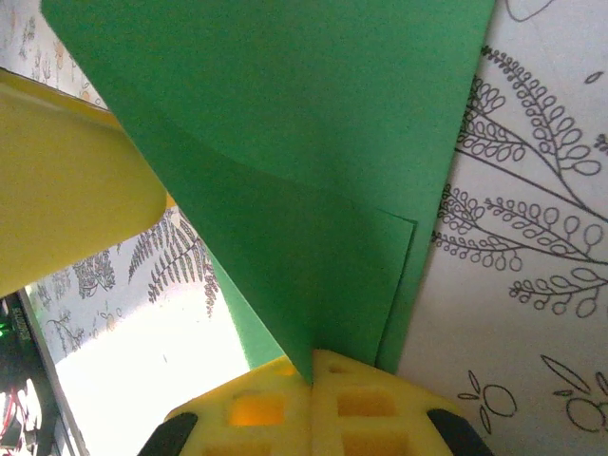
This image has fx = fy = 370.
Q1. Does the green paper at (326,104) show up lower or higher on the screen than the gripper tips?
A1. higher

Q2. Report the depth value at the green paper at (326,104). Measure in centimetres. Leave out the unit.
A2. 8.1

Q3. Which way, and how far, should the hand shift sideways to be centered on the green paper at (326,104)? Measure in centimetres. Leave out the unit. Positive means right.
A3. +0.3

